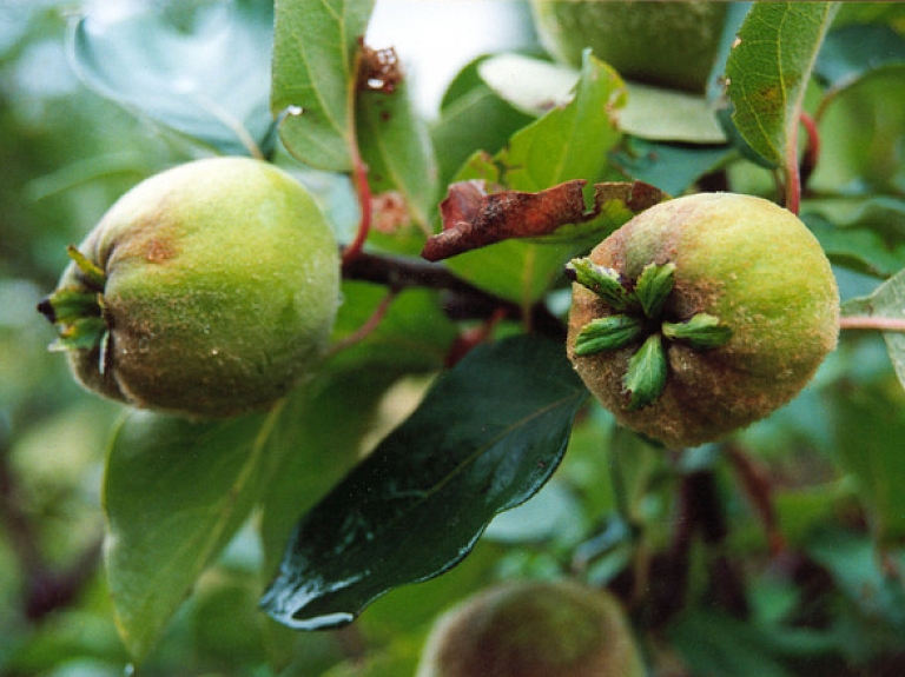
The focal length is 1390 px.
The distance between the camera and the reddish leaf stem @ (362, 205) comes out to 27.3 centimeters.
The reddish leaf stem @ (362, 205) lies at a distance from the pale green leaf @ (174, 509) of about 7.1 centimeters.
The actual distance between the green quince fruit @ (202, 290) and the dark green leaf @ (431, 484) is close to 5.4 centimeters.
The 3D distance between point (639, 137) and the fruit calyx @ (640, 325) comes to 7.3 centimeters.
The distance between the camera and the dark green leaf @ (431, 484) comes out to 24.9 centimeters.
